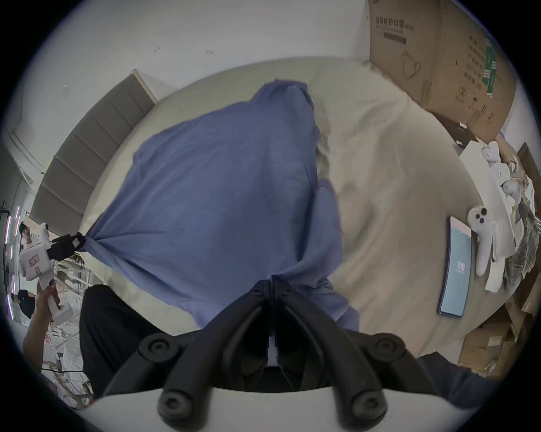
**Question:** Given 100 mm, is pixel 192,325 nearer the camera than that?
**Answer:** nope

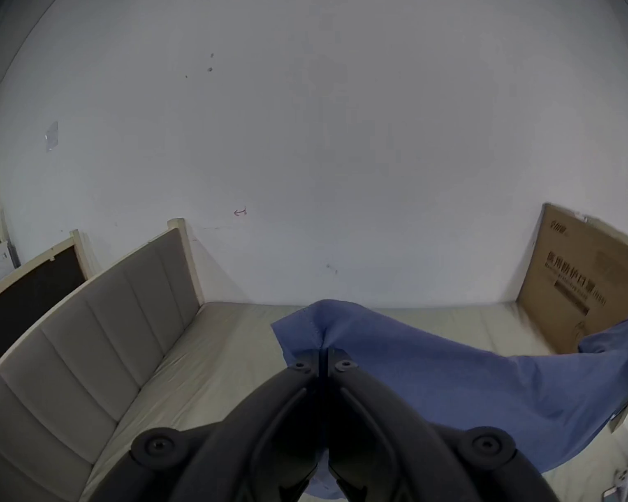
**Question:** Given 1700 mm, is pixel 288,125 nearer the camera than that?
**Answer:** yep

